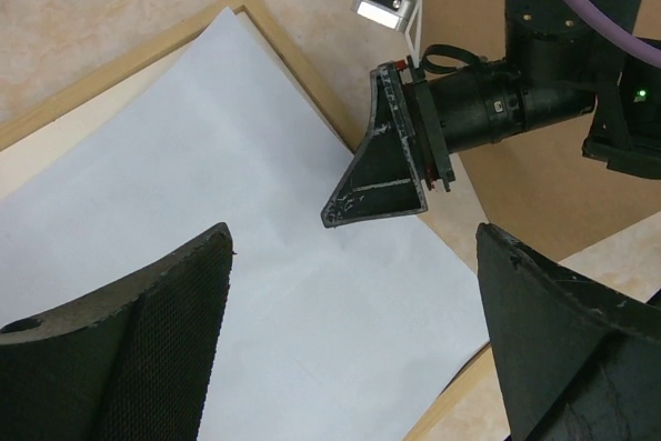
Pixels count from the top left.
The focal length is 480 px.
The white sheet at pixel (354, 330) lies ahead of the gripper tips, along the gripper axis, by 8.4 cm.
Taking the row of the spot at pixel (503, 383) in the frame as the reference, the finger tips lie above it.
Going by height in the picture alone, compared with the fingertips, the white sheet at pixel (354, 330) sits lower.
